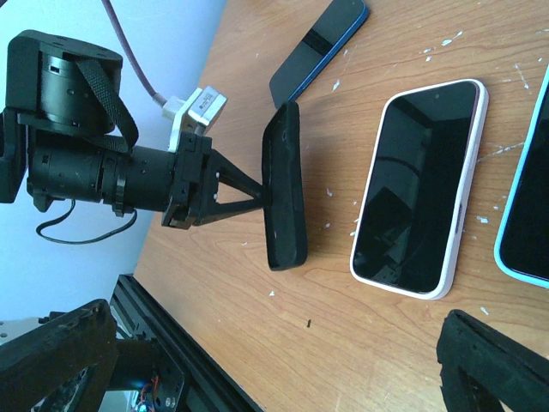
To centre the white-rimmed phone in the frame, would a left or right pan of the camera help?
Answer: right
If the camera rolled a full turn around its lens axis, which side of the image would the white-rimmed phone be on, left or right?
Answer: right
